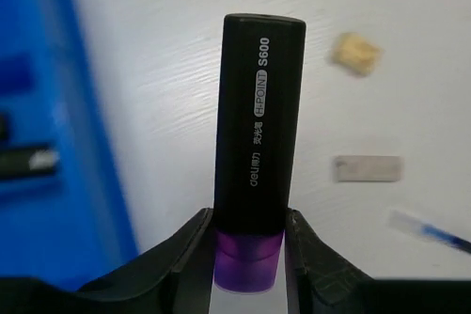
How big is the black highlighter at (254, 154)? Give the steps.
Physical span ≈ 9.8 cm
Opposite edges: (244, 291), (265, 15)
Span in the image = √((265 - 244)² + (291 - 15)²) = 277 px
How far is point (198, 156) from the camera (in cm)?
30.6
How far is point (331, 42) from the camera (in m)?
0.308
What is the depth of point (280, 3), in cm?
30.3
